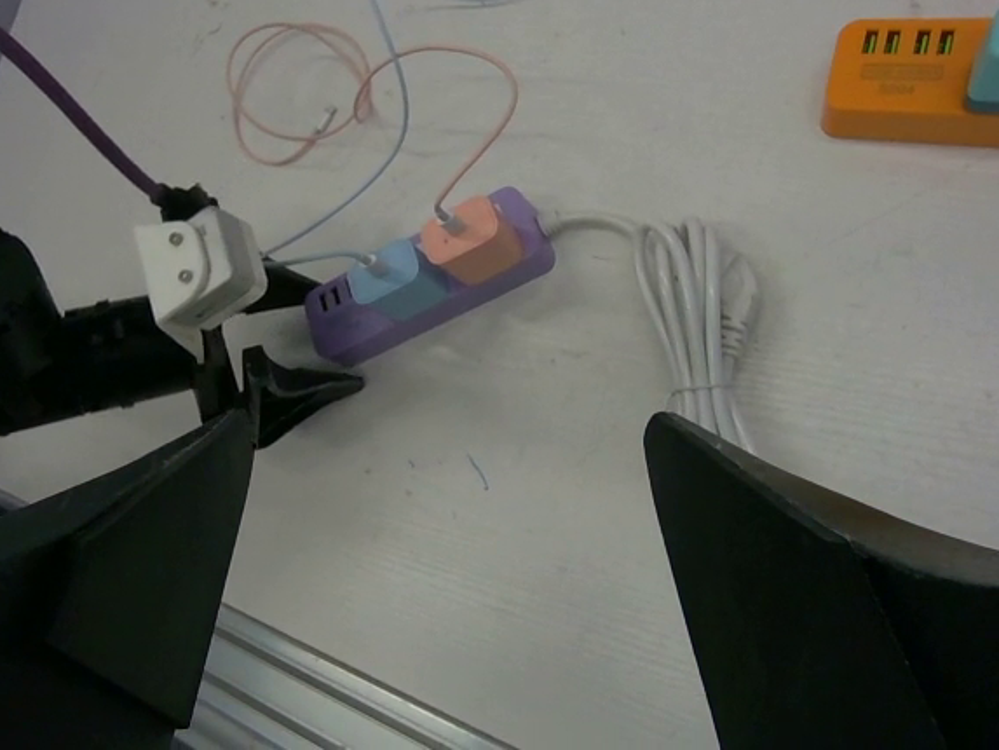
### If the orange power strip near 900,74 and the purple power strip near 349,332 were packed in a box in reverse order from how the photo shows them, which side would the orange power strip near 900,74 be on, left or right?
left

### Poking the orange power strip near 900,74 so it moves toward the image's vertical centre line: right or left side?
right

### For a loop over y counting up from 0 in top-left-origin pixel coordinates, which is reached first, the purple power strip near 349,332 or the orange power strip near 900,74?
the orange power strip

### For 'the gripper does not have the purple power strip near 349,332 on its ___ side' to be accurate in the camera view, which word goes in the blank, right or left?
right

